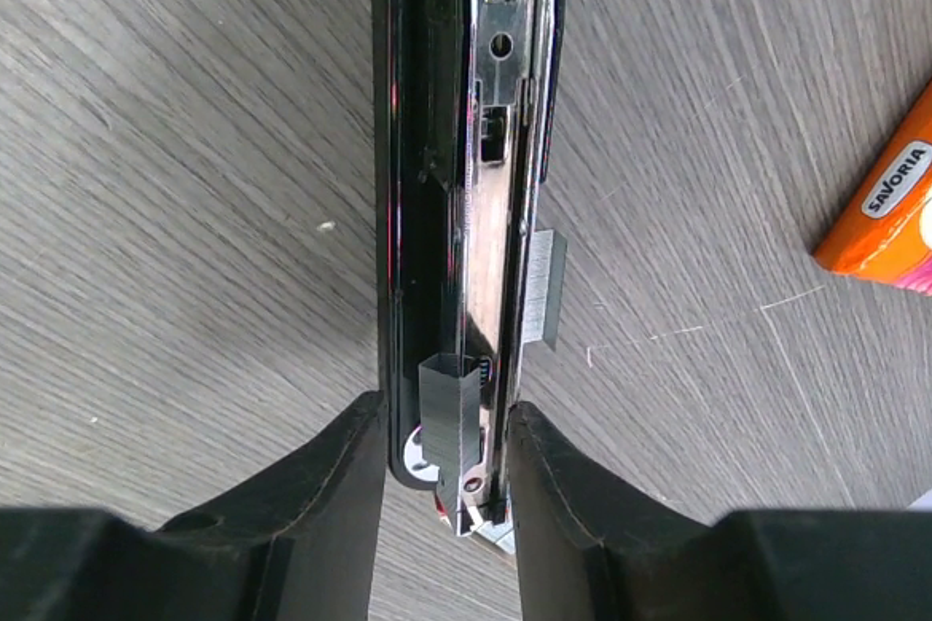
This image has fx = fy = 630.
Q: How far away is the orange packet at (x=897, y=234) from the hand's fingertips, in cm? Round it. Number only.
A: 15
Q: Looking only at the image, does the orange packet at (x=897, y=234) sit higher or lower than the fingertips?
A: higher
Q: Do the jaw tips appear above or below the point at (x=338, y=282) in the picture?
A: below
